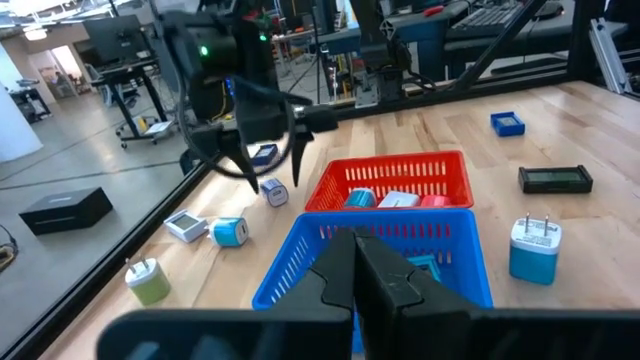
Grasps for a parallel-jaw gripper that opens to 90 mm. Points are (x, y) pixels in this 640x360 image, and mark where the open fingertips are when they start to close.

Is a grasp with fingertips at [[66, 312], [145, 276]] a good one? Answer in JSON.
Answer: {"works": false, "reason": "slips"}

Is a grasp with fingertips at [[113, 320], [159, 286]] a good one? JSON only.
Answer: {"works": false, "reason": "finger_hits_object"}

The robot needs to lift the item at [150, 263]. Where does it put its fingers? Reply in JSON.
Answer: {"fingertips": [[125, 305], [176, 272]]}

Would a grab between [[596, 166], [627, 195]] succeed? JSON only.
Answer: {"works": false, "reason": "misses"}

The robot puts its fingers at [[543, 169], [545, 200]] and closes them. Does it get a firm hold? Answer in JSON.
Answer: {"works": true}

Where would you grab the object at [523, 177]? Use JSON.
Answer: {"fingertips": [[510, 190], [604, 188]]}

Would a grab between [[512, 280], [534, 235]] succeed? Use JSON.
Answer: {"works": true}

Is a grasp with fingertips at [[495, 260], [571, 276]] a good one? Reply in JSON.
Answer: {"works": true}

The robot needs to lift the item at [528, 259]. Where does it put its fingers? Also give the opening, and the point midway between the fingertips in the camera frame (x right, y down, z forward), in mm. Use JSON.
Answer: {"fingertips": [[496, 250], [574, 268]], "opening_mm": 54, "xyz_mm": [170, 62, 260]}

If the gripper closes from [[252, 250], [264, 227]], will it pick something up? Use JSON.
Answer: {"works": false, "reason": "misses"}

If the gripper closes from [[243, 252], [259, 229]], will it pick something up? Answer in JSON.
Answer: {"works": false, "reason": "slips"}

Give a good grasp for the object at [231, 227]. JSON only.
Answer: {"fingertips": [[232, 252], [251, 223]]}

